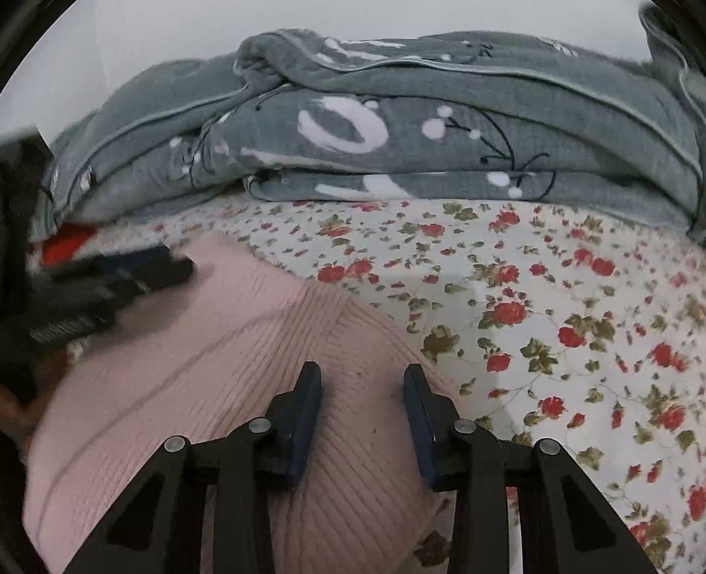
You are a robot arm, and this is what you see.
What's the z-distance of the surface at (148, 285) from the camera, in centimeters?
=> 13.4 cm
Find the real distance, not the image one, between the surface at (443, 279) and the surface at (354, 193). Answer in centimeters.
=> 14.5 cm
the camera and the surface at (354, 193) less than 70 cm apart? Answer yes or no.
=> yes
